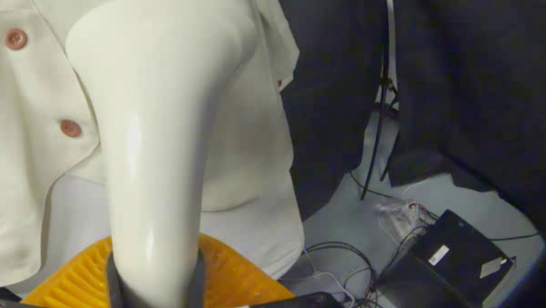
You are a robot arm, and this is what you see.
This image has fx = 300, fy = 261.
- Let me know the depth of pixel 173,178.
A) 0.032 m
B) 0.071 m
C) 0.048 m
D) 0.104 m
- D) 0.104 m
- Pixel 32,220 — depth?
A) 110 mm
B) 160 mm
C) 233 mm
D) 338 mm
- B) 160 mm
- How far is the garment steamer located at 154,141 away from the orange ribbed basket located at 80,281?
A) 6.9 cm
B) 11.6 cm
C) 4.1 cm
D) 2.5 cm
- A) 6.9 cm
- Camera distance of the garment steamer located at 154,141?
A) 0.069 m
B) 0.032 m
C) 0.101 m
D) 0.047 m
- C) 0.101 m
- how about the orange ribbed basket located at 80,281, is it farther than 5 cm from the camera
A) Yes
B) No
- A) Yes
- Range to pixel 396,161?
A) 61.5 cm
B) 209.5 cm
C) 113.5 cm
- C) 113.5 cm
